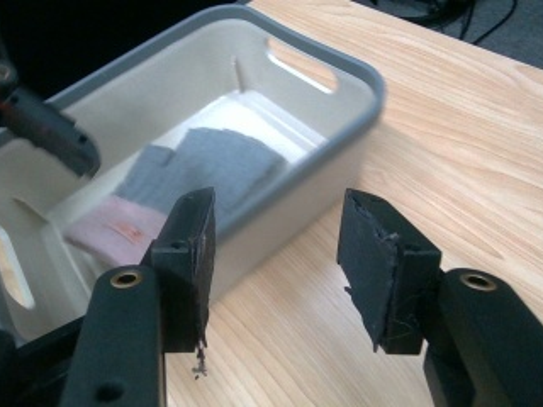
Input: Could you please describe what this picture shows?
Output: The picture shows black gripper jaws in front of a pale plastic bin with a grey rim, which holds grey and pink fabric and rests on a light wood-grain surface.
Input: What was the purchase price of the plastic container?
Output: The photo does not reveal its price.
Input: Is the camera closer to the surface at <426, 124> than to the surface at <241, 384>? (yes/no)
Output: No.
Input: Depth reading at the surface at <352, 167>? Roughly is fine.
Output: The depth is 27 cm.
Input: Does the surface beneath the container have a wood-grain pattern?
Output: Yes, it does.
